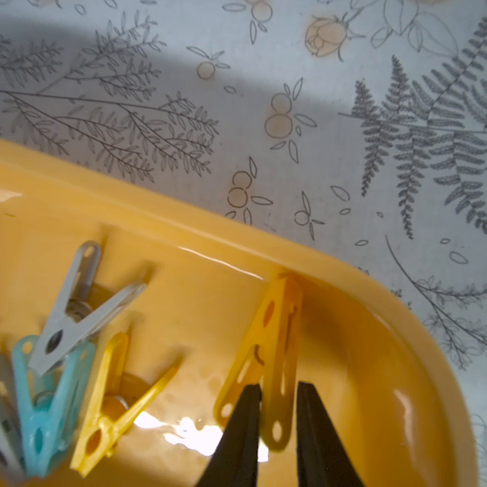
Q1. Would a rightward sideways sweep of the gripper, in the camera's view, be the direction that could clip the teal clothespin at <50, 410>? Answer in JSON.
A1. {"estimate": "no"}

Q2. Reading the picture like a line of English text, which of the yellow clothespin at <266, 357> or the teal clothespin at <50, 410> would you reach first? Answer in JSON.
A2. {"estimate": "the teal clothespin"}

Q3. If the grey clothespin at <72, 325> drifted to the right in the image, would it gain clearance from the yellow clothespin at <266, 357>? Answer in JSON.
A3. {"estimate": "no"}

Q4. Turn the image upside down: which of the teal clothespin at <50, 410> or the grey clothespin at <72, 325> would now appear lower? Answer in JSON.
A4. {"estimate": "the grey clothespin"}

